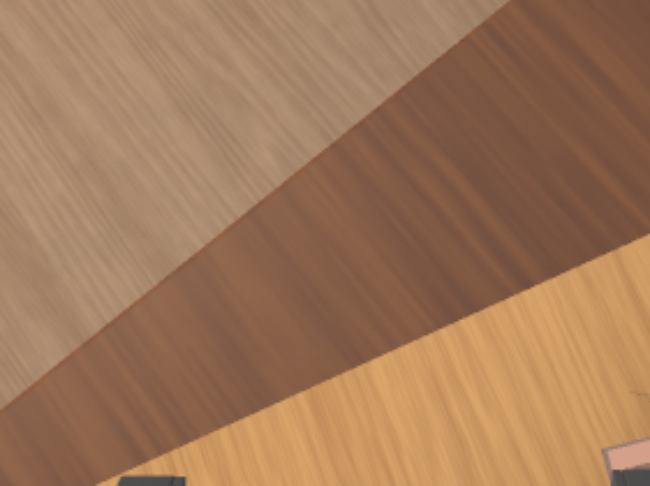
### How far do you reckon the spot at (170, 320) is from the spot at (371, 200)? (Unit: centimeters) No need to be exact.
Approx. 6 centimeters.

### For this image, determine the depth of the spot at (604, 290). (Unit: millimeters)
Approx. 258 millimeters.

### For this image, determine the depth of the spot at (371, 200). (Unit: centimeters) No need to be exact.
Approx. 28 centimeters.

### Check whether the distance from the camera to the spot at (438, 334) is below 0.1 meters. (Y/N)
N.

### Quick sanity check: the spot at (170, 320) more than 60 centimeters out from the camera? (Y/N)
N.

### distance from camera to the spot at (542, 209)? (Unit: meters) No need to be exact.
Approx. 0.27 meters.

